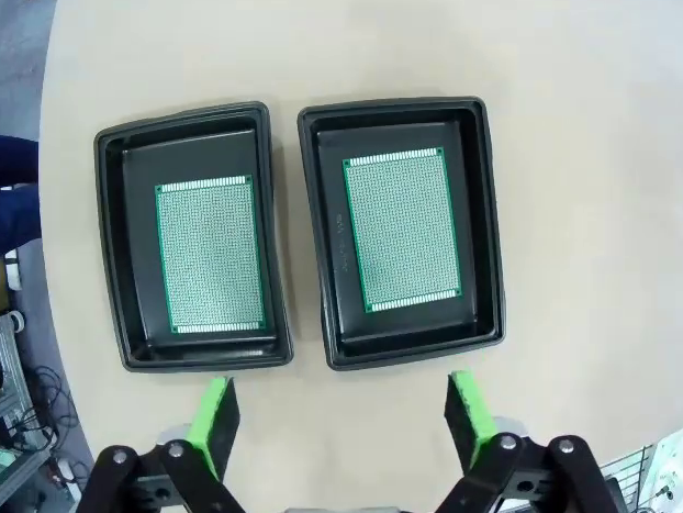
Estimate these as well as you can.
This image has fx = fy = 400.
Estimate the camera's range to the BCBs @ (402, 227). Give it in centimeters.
30.2 cm.
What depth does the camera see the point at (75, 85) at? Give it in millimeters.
273 mm.
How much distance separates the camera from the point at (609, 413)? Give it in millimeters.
337 mm.
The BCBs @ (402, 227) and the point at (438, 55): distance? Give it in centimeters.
14.6 cm.
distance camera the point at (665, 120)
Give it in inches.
11.9 in.
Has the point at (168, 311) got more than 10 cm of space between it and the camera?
Yes.
